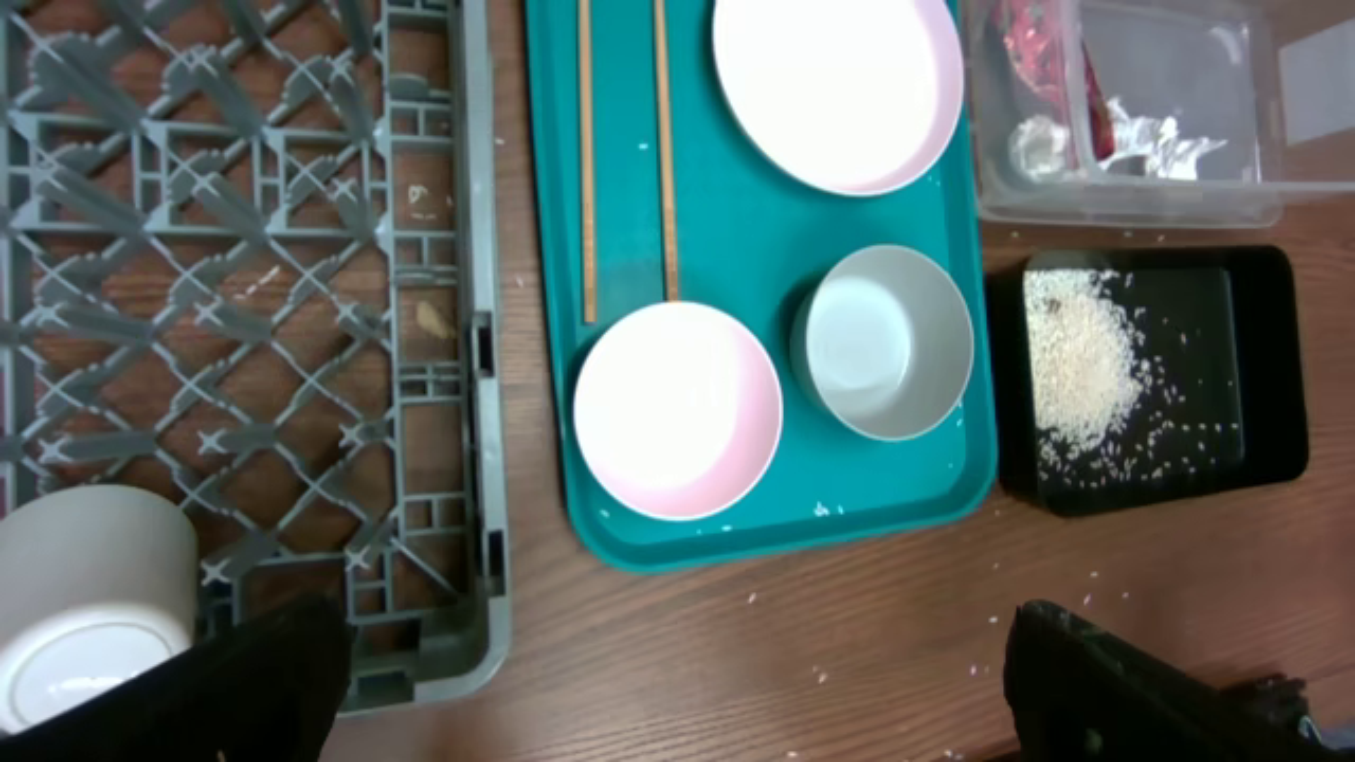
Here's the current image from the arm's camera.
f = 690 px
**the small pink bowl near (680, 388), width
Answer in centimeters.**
Best guess: 11.9 centimeters.

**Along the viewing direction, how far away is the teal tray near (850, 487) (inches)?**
It's 18.2 inches away.

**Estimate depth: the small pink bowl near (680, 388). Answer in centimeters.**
41.0 centimeters or so.

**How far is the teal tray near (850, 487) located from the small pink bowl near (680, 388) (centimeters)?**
Approximately 14.3 centimeters.

